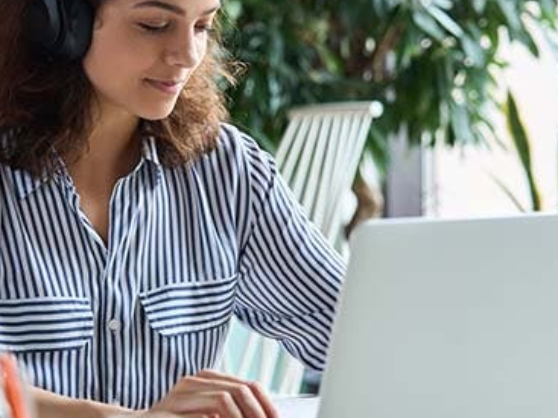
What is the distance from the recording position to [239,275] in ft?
6.31

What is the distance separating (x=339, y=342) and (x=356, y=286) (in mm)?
41

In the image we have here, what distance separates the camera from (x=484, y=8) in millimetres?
4294

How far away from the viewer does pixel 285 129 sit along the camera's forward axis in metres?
4.35

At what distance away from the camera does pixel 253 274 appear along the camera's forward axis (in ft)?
6.26

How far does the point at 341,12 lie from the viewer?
14.1 ft

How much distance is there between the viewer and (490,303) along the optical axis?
124 centimetres

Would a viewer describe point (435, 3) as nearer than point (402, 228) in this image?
No

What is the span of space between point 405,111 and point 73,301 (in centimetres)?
274

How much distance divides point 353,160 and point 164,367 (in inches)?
78.4

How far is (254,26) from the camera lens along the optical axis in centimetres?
431

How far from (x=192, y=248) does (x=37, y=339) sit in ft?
0.72

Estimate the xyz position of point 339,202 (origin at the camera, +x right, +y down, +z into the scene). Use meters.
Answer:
(0.14, -0.01, 3.81)

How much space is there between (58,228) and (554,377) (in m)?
0.65

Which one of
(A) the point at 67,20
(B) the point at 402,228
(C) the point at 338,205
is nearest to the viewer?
(B) the point at 402,228

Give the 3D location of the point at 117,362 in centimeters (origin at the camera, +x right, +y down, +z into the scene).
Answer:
(-17, 16, 179)

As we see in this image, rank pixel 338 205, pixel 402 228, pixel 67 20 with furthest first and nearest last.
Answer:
pixel 338 205 > pixel 67 20 > pixel 402 228

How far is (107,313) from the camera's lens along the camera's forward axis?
1791 mm

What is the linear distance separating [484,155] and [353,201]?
64 cm

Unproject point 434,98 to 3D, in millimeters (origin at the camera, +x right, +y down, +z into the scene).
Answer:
(405, -290, 4381)

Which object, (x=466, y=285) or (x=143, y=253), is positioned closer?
(x=466, y=285)

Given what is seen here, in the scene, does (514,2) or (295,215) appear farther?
(514,2)

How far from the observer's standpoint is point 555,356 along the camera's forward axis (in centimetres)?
132
